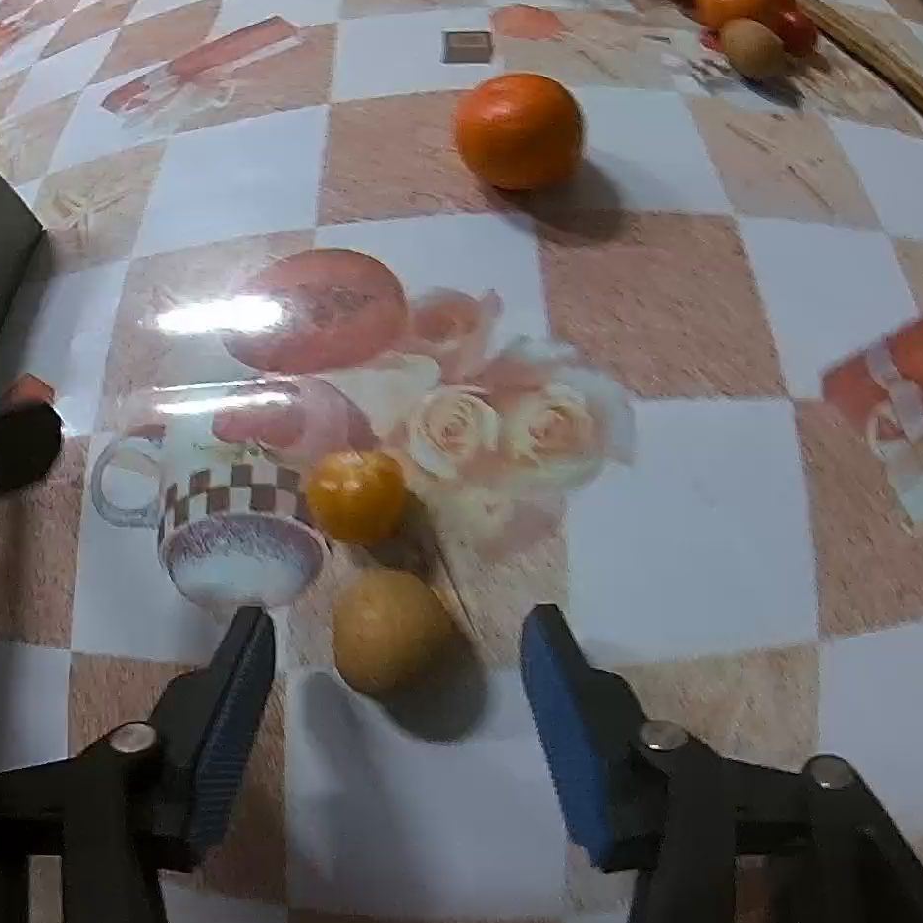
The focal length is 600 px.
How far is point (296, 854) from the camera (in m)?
0.121
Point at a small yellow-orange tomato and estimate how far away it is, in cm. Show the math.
Position in the image: (356, 496)
Endpoints: (311, 519), (403, 477)
Size in the image = sqrt((403 - 311)^2 + (519 - 477)^2) = 101 px
Actual size: about 2.2 cm
Depth = focal length * actual size / size in the image = 600 * 2.2 / 101 = 13.1 cm
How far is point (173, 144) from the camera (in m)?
0.199
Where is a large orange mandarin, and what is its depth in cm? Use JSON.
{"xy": [518, 117], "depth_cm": 13.9}
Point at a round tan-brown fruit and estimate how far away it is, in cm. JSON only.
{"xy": [393, 630], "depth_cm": 11.3}
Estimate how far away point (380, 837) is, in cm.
12.1
